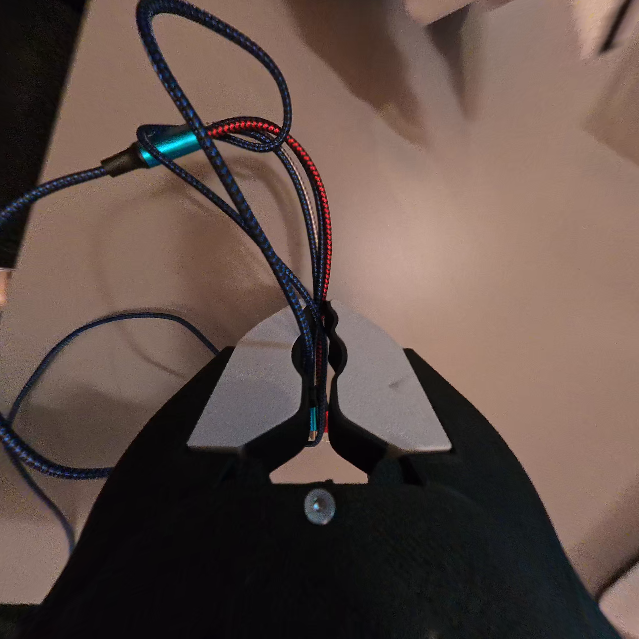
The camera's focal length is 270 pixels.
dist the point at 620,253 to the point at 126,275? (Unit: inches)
About 13.3 in apart.
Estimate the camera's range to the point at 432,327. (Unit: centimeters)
Roughly 19.6 cm.
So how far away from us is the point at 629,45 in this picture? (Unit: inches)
That's 6.1 in.
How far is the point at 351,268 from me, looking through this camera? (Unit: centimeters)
About 18.6 cm from the camera.
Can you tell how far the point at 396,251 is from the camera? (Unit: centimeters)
It's 18.3 cm away.
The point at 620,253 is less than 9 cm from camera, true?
No
